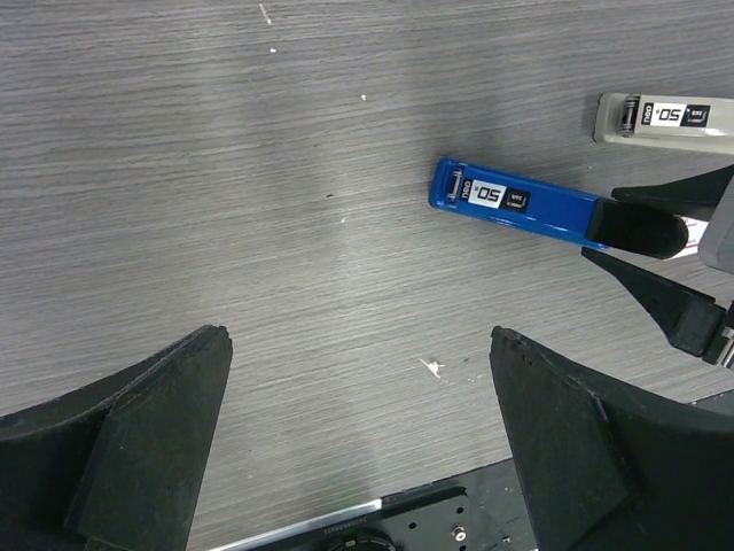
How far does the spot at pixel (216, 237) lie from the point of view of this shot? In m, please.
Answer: Roughly 0.263m from the viewpoint.
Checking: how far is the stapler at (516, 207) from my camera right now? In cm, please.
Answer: Looks like 26.4cm.
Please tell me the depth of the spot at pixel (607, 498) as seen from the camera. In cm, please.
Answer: The spot at pixel (607, 498) sits about 7.8cm away.
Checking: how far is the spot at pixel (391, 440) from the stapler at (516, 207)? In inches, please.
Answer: It's about 7.4in.
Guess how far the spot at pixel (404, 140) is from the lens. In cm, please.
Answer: About 27.6cm.
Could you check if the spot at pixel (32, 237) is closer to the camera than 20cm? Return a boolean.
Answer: False
